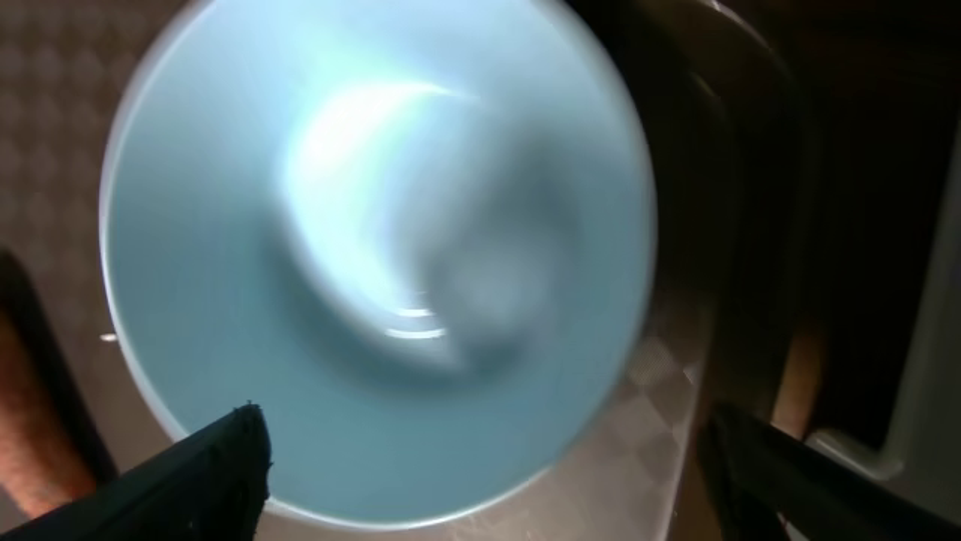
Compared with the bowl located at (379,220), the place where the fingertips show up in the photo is lower.
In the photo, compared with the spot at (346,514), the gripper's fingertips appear higher.
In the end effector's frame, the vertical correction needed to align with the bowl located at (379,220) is 2.2cm up.
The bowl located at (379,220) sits 15.1cm from the camera.
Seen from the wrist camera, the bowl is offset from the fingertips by 3.0cm left.
